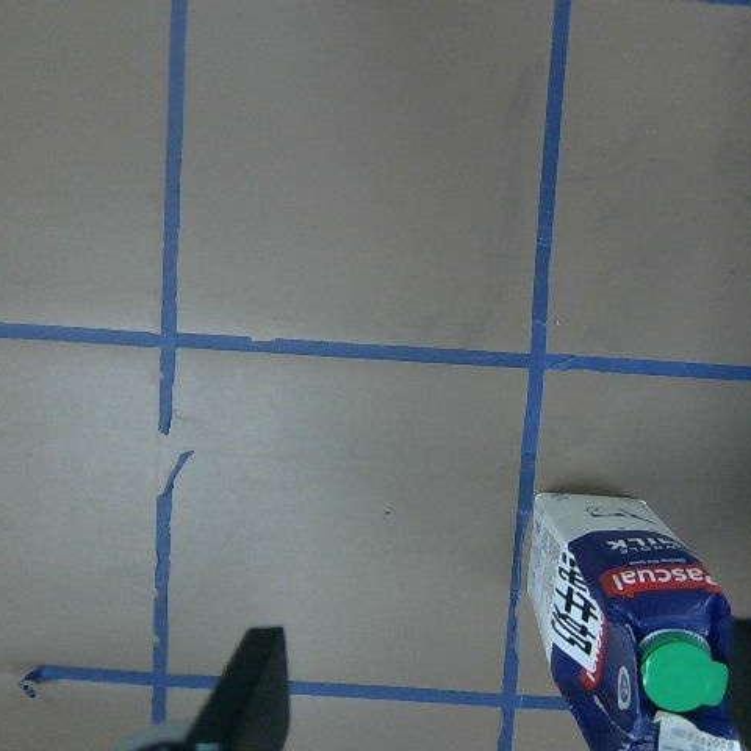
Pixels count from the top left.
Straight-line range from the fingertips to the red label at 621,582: 182 millimeters.
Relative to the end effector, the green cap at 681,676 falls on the right.
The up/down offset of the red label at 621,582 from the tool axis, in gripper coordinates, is 50 millimeters down.
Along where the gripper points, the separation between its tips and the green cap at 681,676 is 137 millimeters.
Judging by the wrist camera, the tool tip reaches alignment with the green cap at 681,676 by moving down.
